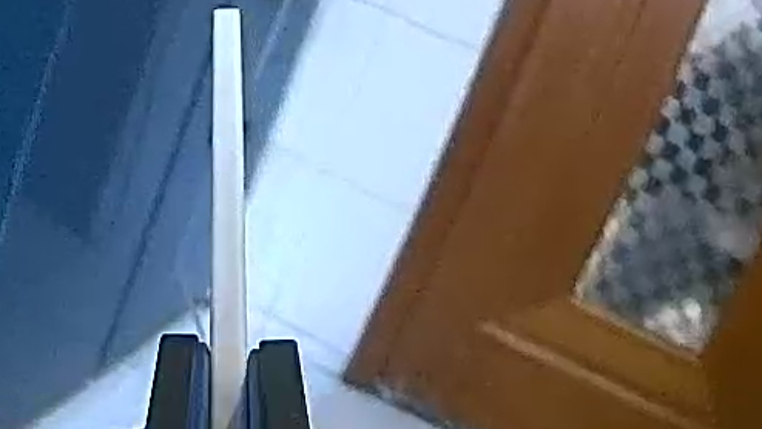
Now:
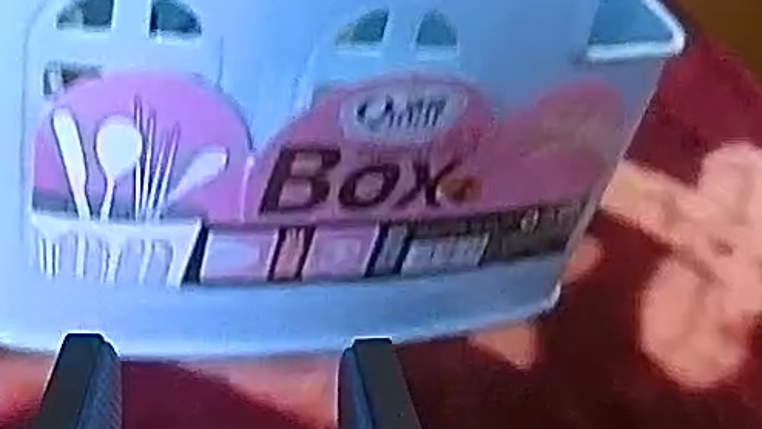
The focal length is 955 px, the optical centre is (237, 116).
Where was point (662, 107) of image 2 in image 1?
out of view
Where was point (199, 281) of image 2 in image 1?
out of view
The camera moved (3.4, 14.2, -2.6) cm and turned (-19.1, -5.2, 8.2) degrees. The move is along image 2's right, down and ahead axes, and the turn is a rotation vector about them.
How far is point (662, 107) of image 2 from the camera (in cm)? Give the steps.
Match in image 1: out of view, so can't triangulate
Depth by eye ~ 41.6 cm
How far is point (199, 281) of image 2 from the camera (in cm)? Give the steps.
Match in image 1: out of view, so can't triangulate
Depth by eye ~ 25.0 cm
